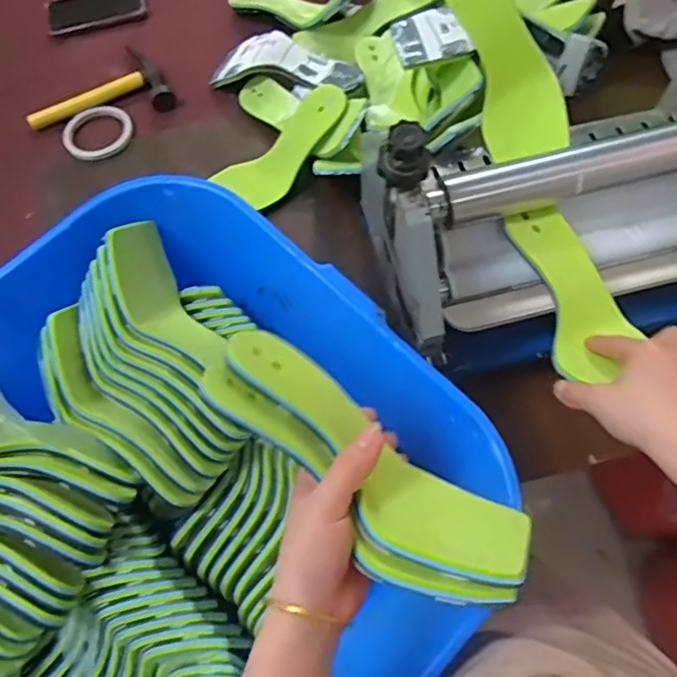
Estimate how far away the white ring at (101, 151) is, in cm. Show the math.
Edges: (61, 133), (134, 133)
Actual size: about 10.3 cm
Size in the image = 134 - 61 = 73 px
Focal length: about 590 px
Distance from the camera = focal length * actual size / size in the image = 590 * 10.3 / 73 = 83.2 cm
